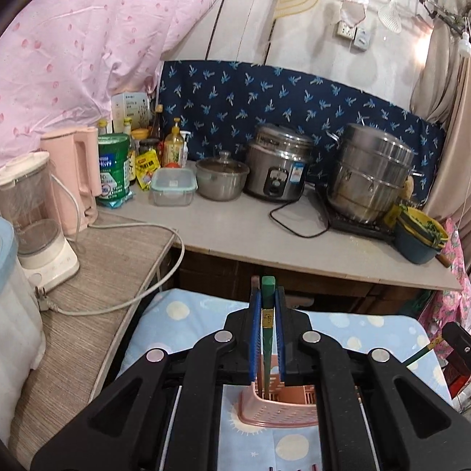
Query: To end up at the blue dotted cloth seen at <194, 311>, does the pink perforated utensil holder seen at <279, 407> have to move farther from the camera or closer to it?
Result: Farther
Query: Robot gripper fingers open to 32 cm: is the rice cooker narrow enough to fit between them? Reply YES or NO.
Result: YES
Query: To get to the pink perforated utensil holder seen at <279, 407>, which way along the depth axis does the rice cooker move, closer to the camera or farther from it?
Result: Closer
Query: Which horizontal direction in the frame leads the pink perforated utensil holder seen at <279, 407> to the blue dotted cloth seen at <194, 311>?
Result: Left
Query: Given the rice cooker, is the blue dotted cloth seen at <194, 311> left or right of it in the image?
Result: Left
